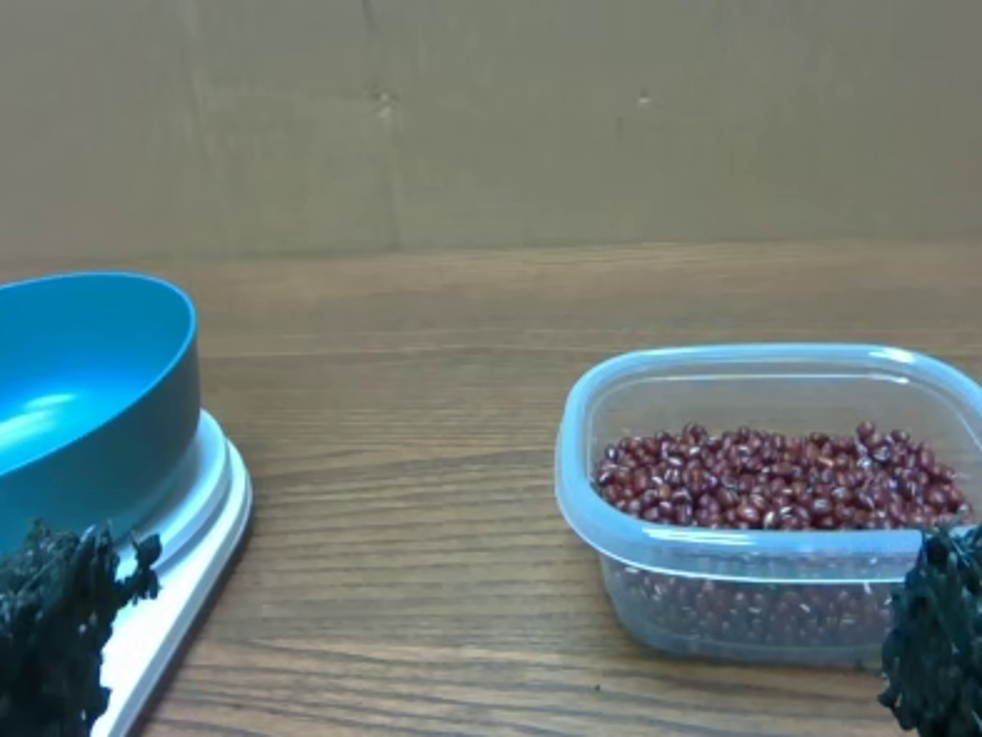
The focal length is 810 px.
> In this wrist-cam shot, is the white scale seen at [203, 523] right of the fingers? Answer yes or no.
no
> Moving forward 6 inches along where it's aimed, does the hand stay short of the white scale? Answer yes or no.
yes
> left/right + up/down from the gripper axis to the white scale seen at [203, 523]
left by 5.1 inches; down by 6.2 inches
